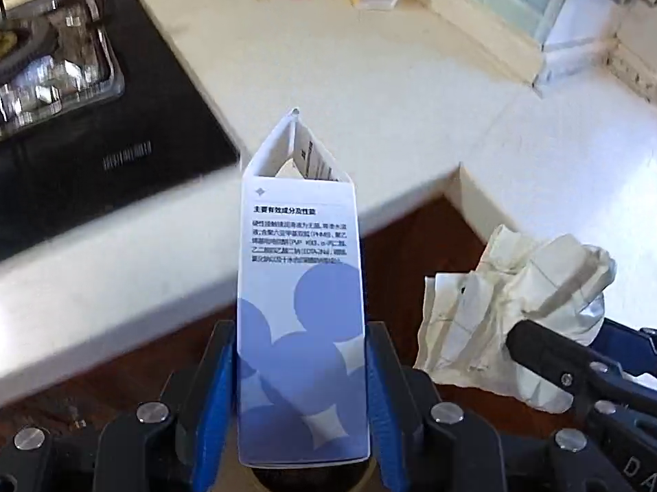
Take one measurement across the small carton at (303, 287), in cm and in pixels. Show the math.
True span ≈ 3.7 cm
Endpoints: (238, 289), (362, 287)
Span in the image = √((362 − 238)² + (289 − 287)²) = 124 px
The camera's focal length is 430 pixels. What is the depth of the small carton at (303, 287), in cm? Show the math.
Depth = focal length × true span / span in the image = 430 × 3.7 / 124 = 12.8 cm
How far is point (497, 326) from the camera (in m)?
0.17
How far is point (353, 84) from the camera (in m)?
0.38
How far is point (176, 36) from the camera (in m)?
0.40
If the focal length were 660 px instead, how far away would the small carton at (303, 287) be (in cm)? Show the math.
Depth = focal length × true span / span in the image = 660 × 3.7 / 124 = 19.7 cm
